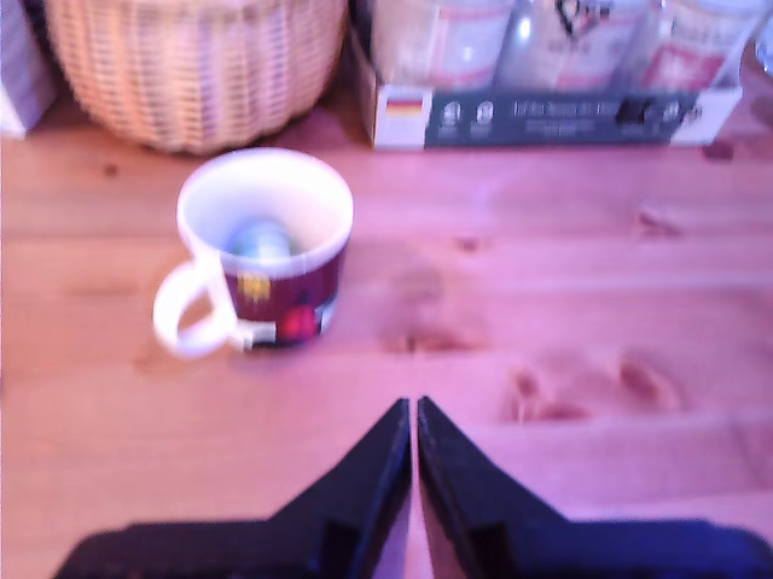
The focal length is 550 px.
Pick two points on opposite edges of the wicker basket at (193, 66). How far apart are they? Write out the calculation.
True size ≈ 17.8 cm
Opposite edges: (65, 77), (329, 77)
Size in the image = 329 − 65 = 264 px
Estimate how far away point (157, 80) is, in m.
0.340
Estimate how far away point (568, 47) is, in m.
0.390
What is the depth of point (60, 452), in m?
0.258
